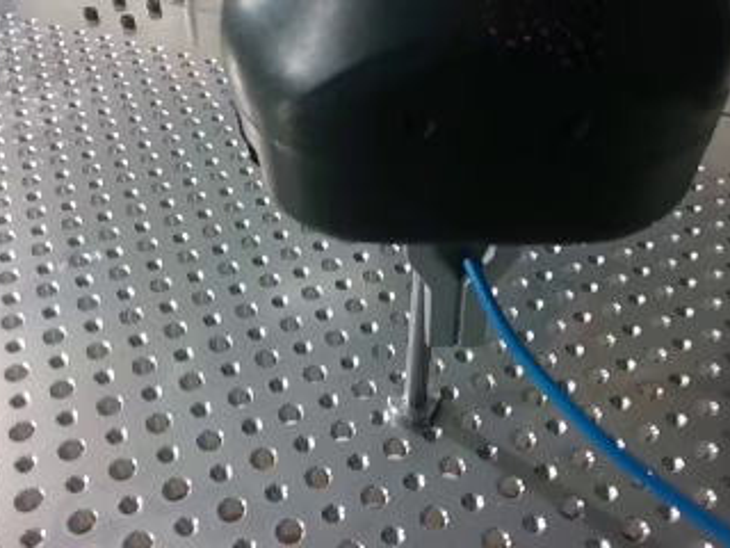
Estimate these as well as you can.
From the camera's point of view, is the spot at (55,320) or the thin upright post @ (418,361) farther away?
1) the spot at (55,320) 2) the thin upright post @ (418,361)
1) the spot at (55,320)
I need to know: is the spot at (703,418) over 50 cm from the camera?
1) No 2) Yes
1) No
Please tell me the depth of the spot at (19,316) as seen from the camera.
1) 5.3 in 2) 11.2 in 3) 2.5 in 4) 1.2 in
2) 11.2 in
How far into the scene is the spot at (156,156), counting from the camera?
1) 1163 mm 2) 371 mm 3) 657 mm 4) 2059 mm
2) 371 mm
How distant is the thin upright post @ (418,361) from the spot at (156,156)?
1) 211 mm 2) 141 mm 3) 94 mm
1) 211 mm
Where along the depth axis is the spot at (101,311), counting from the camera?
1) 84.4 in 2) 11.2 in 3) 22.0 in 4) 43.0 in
2) 11.2 in
